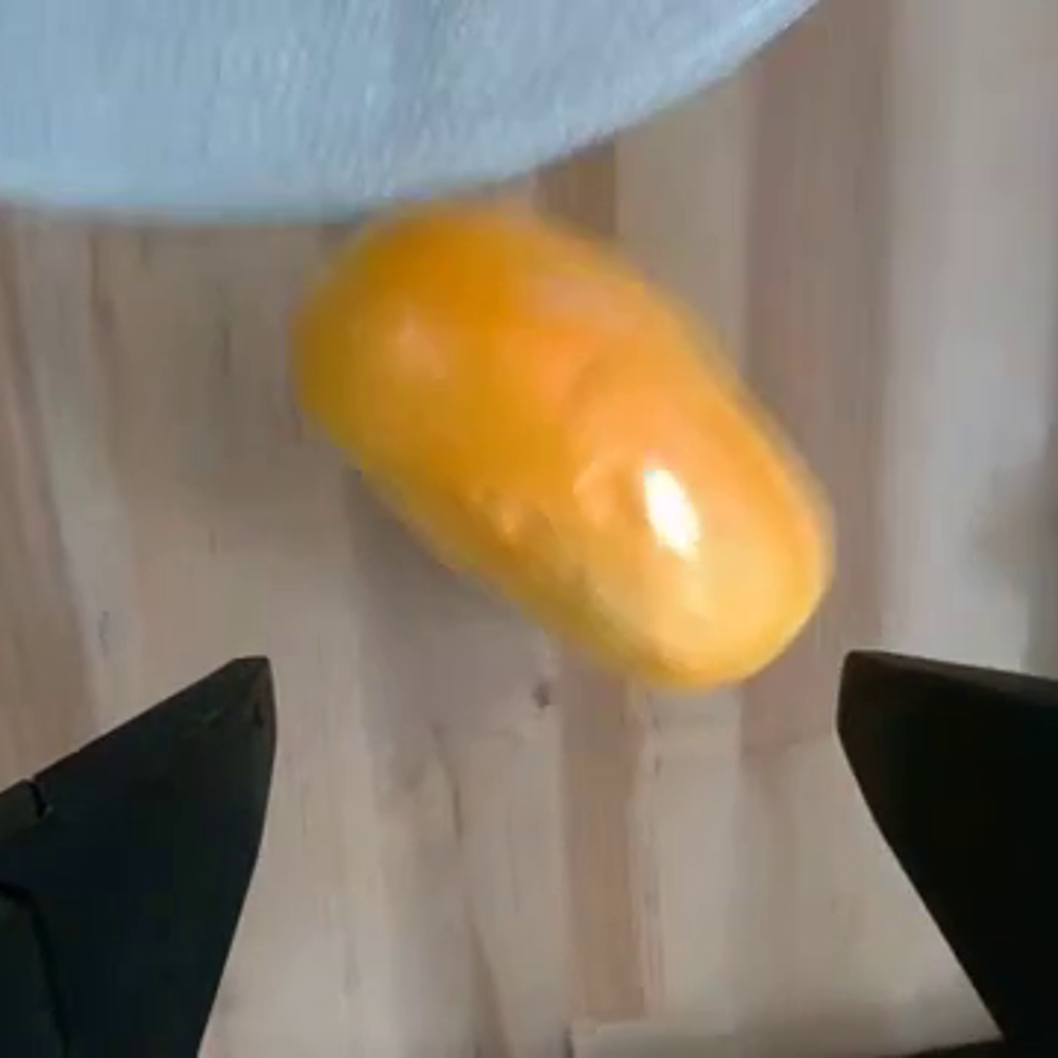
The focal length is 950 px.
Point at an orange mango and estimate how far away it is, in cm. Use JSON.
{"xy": [562, 442], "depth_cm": 15.0}
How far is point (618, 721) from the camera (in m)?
0.227
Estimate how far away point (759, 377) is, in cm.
20.9
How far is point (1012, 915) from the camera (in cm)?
7.8
